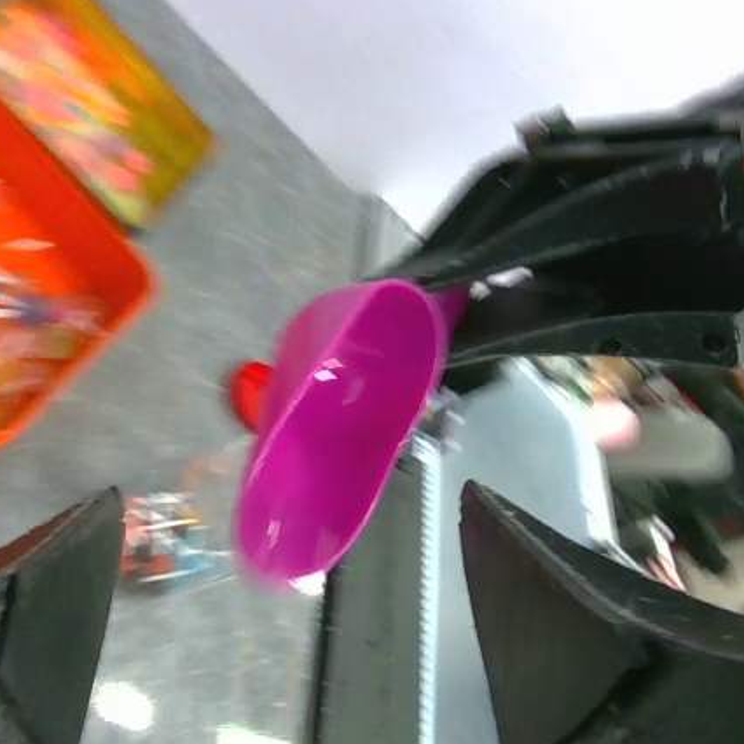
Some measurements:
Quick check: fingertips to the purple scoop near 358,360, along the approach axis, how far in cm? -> Approx. 9.1 centimetres.
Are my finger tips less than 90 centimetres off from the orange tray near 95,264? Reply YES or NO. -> YES
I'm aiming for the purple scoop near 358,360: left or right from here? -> For the purple scoop near 358,360, it's right.
